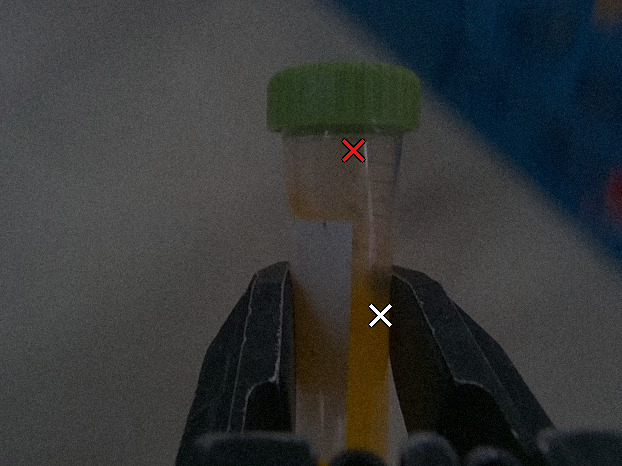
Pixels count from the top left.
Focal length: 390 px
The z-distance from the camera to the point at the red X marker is 0.077 m.
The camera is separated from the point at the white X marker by 0.083 m.
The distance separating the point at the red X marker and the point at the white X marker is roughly 0.035 m.
